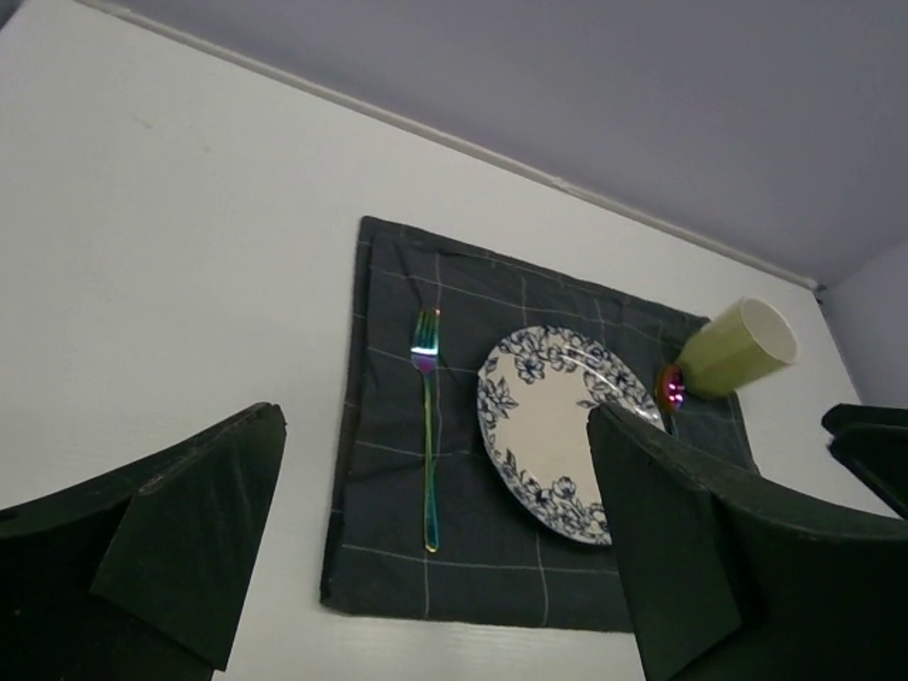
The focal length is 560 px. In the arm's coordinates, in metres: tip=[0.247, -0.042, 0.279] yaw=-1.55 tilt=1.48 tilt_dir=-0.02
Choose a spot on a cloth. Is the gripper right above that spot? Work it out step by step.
Cloth: at (502, 571)
Spot straight below the gripper: (272, 586)
Offset right in the image ≈ 0.170 m
Offset up in the image ≈ 0.023 m
Image right, in the arm's axes = (cos(yaw), sin(yaw)) = (cos(-1.55), sin(-1.55)) = (0.021, -1.000)
Image up, in the arm's axes = (-sin(yaw), cos(yaw)) = (1.000, 0.021)
Move = offset right * image right + offset up * image up = 0.170 * (0.021, -1.000) + 0.023 * (1.000, 0.021) = (0.027, -0.170) m
Goal = tip + move = (0.247, -0.042) + (0.027, -0.170) = (0.274, -0.212) m
Length of the move = sqrt(0.027^2 + (-0.170)^2) = 0.172 m
Lined up (within 0.02 m)? 0.172 >= 0.02, so no
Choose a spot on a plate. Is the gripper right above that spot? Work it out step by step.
Plate: at (546, 375)
Spot straight below the gripper: (272, 586)
Offset right in the image ≈ 0.223 m
Offset up in the image ≈ 0.208 m
Image right, in the arm's axes = (cos(yaw), sin(yaw)) = (cos(-1.55), sin(-1.55)) = (0.021, -1.000)
Image up, in the arm's axes = (-sin(yaw), cos(yaw)) = (1.000, 0.021)
Move = offset right * image right + offset up * image up = 0.223 * (0.021, -1.000) + 0.208 * (1.000, 0.021) = (0.213, -0.219) m
Goal = tip + move = (0.247, -0.042) + (0.213, -0.219) = (0.460, -0.261) m
Length of the move = sqrt(0.213^2 + (-0.219)^2) = 0.305 m
Lined up (within 0.02 m)? 0.305 >= 0.02, so no
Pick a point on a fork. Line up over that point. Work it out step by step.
Fork: at (423, 353)
Spot straight below the gripper: (272, 586)
Offset right in the image ≈ 0.095 m
Offset up in the image ≈ 0.200 m
Image right, in the arm's axes = (cos(yaw), sin(yaw)) = (cos(-1.55), sin(-1.55)) = (0.021, -1.000)
Image up, in the arm's axes = (-sin(yaw), cos(yaw)) = (1.000, 0.021)
Move = offset right * image right + offset up * image up = 0.095 * (0.021, -1.000) + 0.200 * (1.000, 0.021) = (0.202, -0.091) m
Goal = tip + move = (0.247, -0.042) + (0.202, -0.091) = (0.449, -0.133) m
Length of the move = sqrt(0.202^2 + (-0.091)^2) = 0.222 m
Lined up before moving (within 0.02 m)? 0.222 >= 0.02, so no
